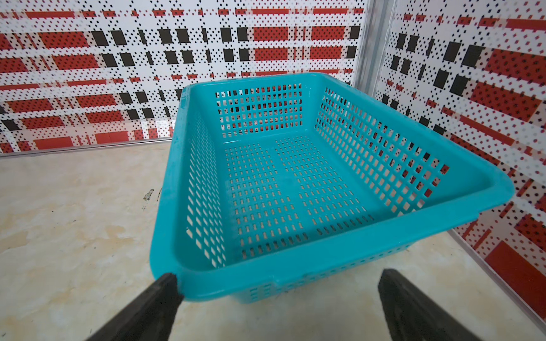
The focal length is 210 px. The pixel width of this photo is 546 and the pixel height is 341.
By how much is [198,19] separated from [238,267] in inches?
16.59

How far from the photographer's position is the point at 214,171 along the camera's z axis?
0.992ft

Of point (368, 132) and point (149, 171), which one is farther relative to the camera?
point (149, 171)

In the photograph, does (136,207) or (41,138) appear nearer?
(136,207)

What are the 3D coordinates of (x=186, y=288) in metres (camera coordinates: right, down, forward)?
(-0.044, 0.055, 0.106)

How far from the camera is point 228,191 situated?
12.00 inches

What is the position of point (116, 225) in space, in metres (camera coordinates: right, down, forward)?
(-0.204, 0.067, 0.274)

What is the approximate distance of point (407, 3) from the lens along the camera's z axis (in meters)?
0.35

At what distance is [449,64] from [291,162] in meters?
0.26

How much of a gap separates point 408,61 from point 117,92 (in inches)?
21.51

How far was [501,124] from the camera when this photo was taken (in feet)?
0.79

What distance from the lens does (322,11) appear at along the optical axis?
407 mm

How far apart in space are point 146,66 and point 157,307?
0.45 meters

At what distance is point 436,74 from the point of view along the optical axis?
31.4 centimetres

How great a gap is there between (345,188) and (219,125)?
244 millimetres

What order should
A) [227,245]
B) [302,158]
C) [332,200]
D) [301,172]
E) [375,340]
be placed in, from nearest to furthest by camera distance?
[375,340]
[227,245]
[332,200]
[301,172]
[302,158]

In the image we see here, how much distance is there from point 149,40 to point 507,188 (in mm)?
515

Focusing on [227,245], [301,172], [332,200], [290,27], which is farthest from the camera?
[290,27]

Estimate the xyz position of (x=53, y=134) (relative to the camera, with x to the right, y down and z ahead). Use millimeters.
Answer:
(-453, -69, 437)

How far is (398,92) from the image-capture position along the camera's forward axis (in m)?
0.39

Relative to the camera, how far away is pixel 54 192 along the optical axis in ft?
1.07

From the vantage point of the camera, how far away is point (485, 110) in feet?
0.83

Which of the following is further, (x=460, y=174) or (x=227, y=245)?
(x=227, y=245)
